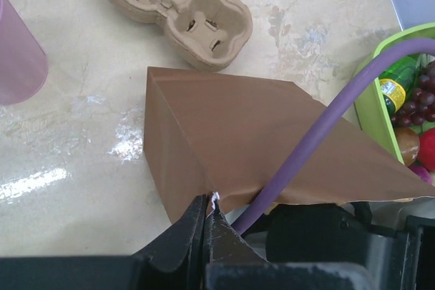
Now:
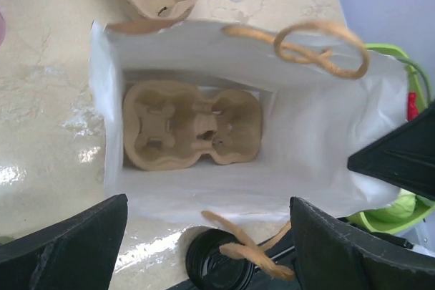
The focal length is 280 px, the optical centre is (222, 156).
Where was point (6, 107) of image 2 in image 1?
[57, 141]
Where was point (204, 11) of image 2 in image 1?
hidden
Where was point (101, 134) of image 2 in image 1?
[146, 157]
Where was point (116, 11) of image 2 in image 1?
[148, 27]
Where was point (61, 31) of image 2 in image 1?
[98, 57]
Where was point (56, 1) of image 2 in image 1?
[91, 26]
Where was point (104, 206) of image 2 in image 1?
on the gripper
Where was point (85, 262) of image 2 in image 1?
on the gripper
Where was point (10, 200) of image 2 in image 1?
[71, 230]
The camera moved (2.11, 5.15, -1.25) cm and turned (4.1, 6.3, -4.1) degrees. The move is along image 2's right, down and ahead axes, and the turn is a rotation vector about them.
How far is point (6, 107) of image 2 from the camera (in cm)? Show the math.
In image 1: (57, 141)
Lens distortion: small
Corrected for the turn = (57, 141) rotated by (-4.1, -6.3, 4.1) degrees = (14, 147)
Disparity in y = 147 - 107 = 40 px
Pixels from centre = 147 - 156 = -9 px
Depth = (focal length * move down - pixels from centre * move ahead) / disparity = (280 * 5.15 - (-9) * (-1.25)) / 40 = (1442 - 11.25) / 40 = 1430.75 / 40 = 35.8 cm
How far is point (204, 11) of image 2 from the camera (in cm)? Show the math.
In image 1: hidden, so can't triangulate
Estimated depth: about 49.3 cm
